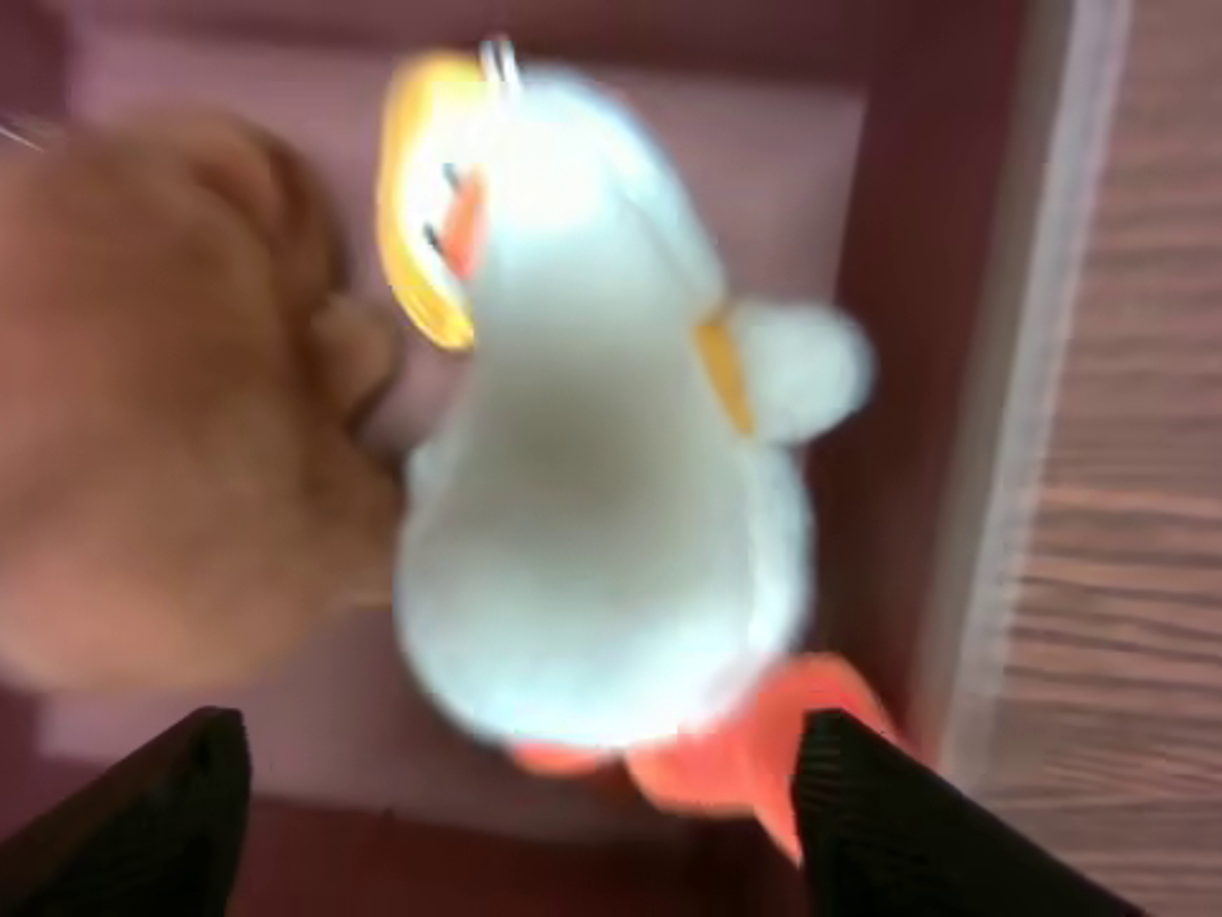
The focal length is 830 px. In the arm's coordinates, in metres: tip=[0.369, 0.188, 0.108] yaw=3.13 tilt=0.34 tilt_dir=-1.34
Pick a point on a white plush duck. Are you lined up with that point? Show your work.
White plush duck: pixel (589, 485)
Going straight down, the gripper lands at: (531, 630)
Gap right in the picture ≈ 0.010 m
Gap up in the picture ≈ 0.026 m
Picture right, in the arm's axes = (cos(yaw), sin(yaw)) = (cos(3.13), sin(3.13)) = (-1.000, 0.012)
Picture up, in the arm's axes = (-sin(yaw), cos(yaw)) = (-0.012, -1.000)
Move = gap right × picture right + gap up × picture up = 0.010 × (-1.000, 0.012) + 0.026 × (-0.012, -1.000) = (-0.010, -0.026) m
New position = tip + move = (0.369, 0.188) + (-0.010, -0.026) = (0.359, 0.162) m
Distance to move = √((-0.010)² + (-0.026)²) = 0.028 m
Lined up (within 0.02 m)? 0.028 ≥ 0.02, so no
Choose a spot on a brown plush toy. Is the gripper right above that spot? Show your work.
Brown plush toy: pixel (118, 436)
Going straight down, the gripper lands at: (531, 630)
Gap right in the picture ≈ -0.064 m
Gap up in the picture ≈ 0.034 m
Picture right, in the arm's axes = (cos(yaw), sin(yaw)) = (cos(3.13), sin(3.13)) = (-1.000, 0.012)
Picture up, in the arm's axes = (-sin(yaw), cos(yaw)) = (-0.012, -1.000)
Move = gap right × picture right + gap up × picture up = -0.064 × (-1.000, 0.012) + 0.034 × (-0.012, -1.000) = (0.064, -0.035) m
New position = tip + move = (0.369, 0.188) + (0.064, -0.035) = (0.433, 0.153) m
Distance to move = √(0.064² + (-0.035)²) = 0.073 m
Lined up (within 0.02 m)? 0.073 ≥ 0.02, so no
